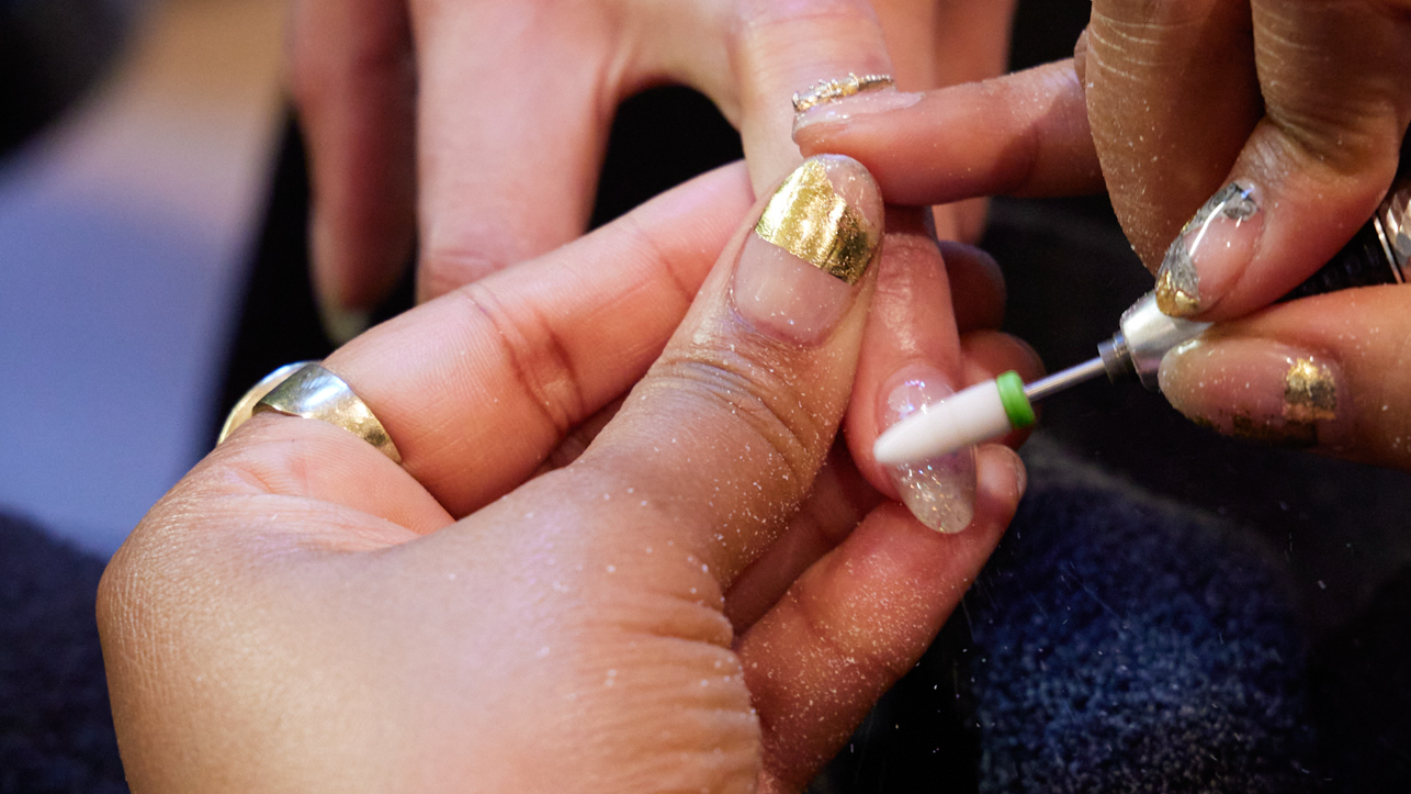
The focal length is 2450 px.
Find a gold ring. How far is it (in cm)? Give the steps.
Position in the image: (309, 403)
Edge pixels: (241, 394), (395, 444)
Size in the image = √((395 - 241)² + (444 - 394)²) = 162 px
Actual size ≈ 2.3 cm
Distance from the camera = focal length × actual size / size in the image = 2450 × 2.3 / 162 = 34.8 cm
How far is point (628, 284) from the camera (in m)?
0.37
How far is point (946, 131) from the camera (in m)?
0.36
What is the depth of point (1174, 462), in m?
0.35
